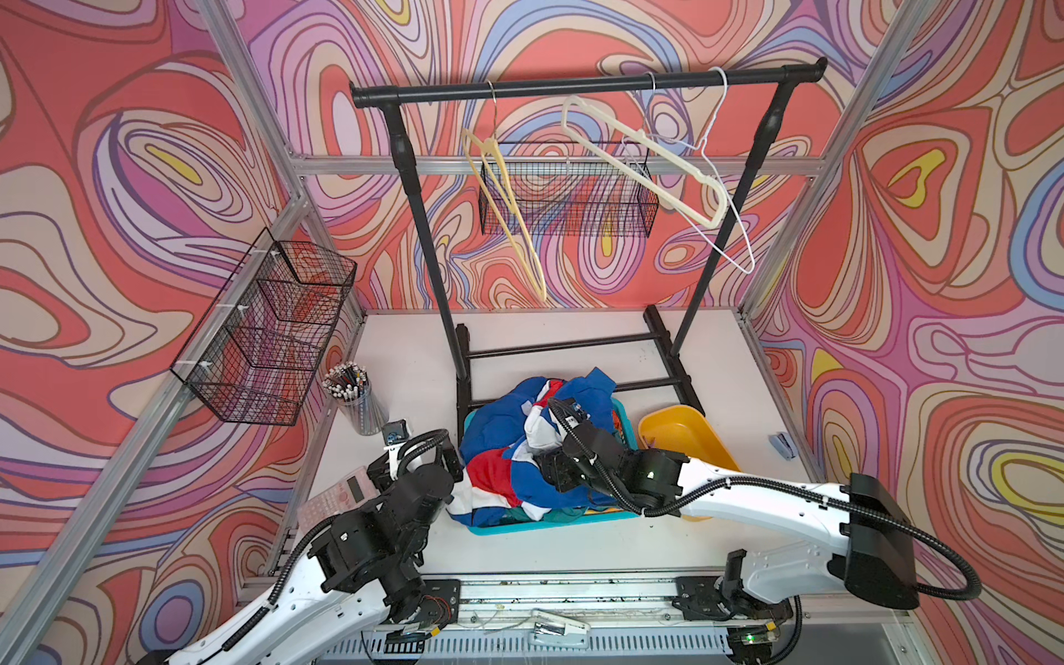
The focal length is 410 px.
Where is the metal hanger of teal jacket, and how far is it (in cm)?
(656, 190), 64.6 cm
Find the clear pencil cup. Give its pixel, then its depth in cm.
(348, 384), 83.5 cm
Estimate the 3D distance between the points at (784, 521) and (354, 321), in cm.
118.8
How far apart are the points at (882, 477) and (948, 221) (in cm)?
47.3
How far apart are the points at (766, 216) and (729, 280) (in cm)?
21.1
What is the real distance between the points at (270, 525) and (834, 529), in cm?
98.5
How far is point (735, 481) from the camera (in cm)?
50.1
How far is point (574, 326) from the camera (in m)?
1.216
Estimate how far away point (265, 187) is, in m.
0.847
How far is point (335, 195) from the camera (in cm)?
97.6
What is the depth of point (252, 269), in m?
0.773
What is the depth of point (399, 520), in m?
0.514
